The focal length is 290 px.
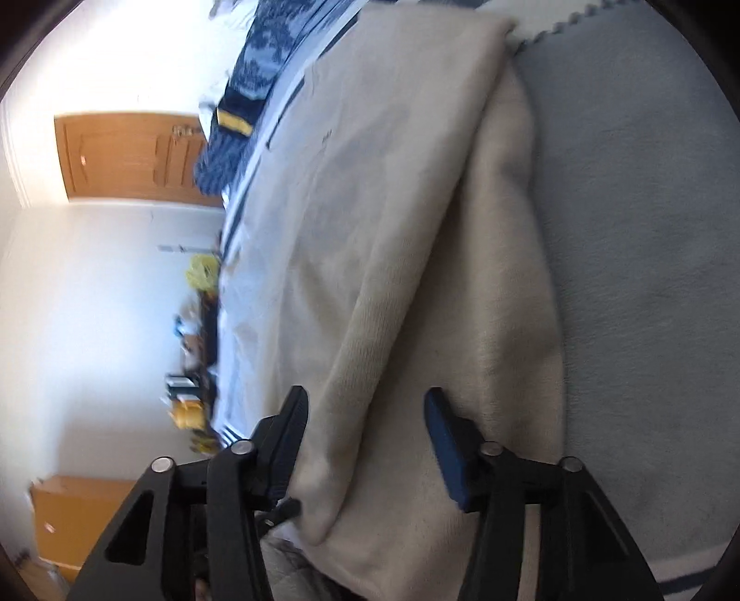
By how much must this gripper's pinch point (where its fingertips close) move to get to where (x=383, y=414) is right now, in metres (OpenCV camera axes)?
(0.008, 0.013, 0.010)

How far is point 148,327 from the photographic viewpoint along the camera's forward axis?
65.63 inches

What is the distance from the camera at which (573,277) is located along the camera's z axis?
68 mm

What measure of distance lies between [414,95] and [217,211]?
2.725m

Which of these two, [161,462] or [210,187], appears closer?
[161,462]

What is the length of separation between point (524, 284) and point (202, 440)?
79.19 inches

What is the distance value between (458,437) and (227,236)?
2.945ft

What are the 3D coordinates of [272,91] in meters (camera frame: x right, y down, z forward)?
(-0.262, -0.628, 0.565)

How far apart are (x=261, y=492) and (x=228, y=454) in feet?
0.055

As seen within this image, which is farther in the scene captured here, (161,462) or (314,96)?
(314,96)

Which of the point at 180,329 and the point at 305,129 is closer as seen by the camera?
the point at 305,129

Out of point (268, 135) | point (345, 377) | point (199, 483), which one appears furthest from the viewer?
point (268, 135)

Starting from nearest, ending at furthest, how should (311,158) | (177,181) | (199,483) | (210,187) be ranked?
(199,483) → (311,158) → (210,187) → (177,181)

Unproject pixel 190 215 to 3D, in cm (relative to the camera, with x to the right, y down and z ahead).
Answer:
(-160.9, -94.0, 209.7)

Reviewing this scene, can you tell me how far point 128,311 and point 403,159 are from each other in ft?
7.694

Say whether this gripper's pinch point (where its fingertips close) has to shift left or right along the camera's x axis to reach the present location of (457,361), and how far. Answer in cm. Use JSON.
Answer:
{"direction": "right", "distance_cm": 3.5}

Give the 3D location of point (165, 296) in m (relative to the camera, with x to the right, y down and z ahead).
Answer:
(-1.569, -0.169, 1.805)

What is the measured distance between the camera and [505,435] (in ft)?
0.271

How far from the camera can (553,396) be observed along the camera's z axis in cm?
7.6

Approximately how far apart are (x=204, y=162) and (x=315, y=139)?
2.982ft

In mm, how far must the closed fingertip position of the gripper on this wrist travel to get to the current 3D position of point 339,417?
26

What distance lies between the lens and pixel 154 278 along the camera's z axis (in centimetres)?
178.0

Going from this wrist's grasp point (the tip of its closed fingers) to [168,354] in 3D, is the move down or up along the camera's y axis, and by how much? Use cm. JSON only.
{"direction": "down", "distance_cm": 23.6}

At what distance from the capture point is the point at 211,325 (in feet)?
5.189

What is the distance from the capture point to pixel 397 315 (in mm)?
125

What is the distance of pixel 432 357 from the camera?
0.119 metres

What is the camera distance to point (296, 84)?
34.9cm
